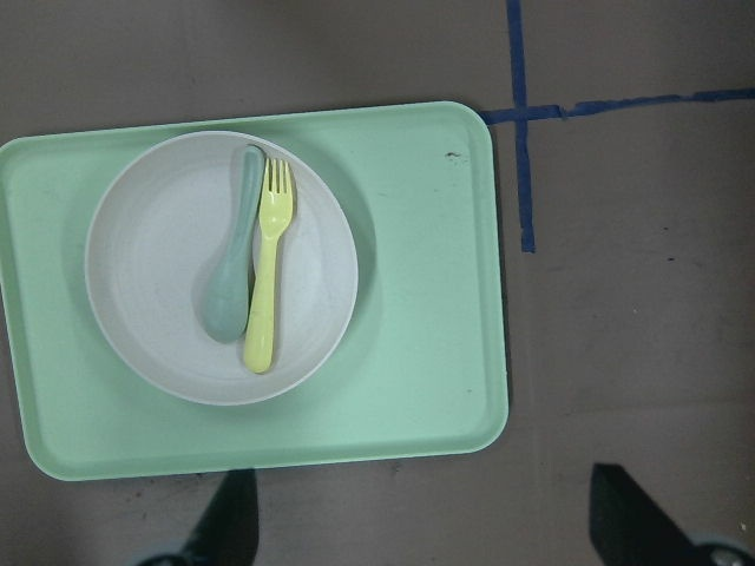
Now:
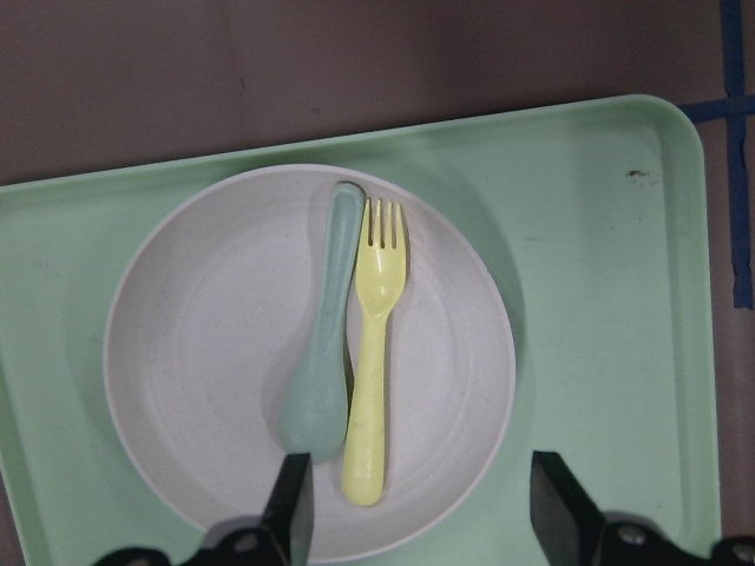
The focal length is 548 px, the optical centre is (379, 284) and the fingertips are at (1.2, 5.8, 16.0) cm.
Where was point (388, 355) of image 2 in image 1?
[279, 267]
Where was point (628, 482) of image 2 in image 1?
[446, 371]
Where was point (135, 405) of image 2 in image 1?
[105, 290]
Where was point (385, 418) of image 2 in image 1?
[274, 310]
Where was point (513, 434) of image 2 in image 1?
[367, 329]
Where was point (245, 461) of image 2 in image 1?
[179, 337]
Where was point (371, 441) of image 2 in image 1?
[264, 325]
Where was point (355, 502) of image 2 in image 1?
[252, 370]
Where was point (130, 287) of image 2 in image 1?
[105, 207]
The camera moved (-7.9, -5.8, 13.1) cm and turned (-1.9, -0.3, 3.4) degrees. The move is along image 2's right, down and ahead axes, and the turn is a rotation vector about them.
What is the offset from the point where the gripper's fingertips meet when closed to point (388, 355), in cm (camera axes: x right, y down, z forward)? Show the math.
Same point in image 1: (279, 267)
Lens distortion: small
Corrected for the turn = (279, 267) rotated by (1.9, 0.3, -3.4) degrees = (280, 255)
Parallax in x = 280 − 388 = -108 px
Pixels from centre = 280 − 379 = -99 px
Depth = (focal length × move right − pixels from centre × move ahead) / parallax = (548 × (-7.9) − (-99) × 13.1) / (-108) = (-4329.2 − (-1296.9)) / (-108) = -3032.3 / (-108) = 28.1 cm
Right of the camera = (x − centre x) × depth / focal length = (388 − 379) × 28.1 / 548 = 0.5 cm
Down from the camera = (y − centre y) × depth / focal length = (355 − 284) × 28.1 / 548 = 3.6 cm
Offset = (right, down, depth) − fingertips = (0.5, 3.6, 28.1) − (1.2, 5.8, 16.0) = (-0.7, -2.2, 12.1) cm
Between the fingers? no
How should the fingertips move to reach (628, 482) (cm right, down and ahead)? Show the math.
Same point in image 1: (446, 371)
Lens distortion: small
Corrected for the turn = (446, 371) rotated by (1.9, 0.3, -3.4) degrees = (453, 348)
Parallax in x = 453 − 628 = -175 px
Pixels from centre = 453 − 379 = 74 px
Depth = (focal length × move right − pixels from centre × move ahead) / parallax = (548 × (-7.9) − 74 × 13.1) / (-175) = (-4329.2 − 969.4) / (-175) = -5298.6 / (-175) = 30.3 cm
Right of the camera = (x − centre x) × depth / focal length = (628 − 379) × 30.3 / 548 = 13.8 cm
Down from the camera = (y − centre y) × depth / focal length = (482 − 284) × 30.3 / 548 = 10.9 cm
Offset = (right, down, depth) − fingertips = (13.8, 10.9, 30.3) − (1.2, 5.8, 16.0) = (12.6, 5.1, 14.3) cm
Between the fingers? no
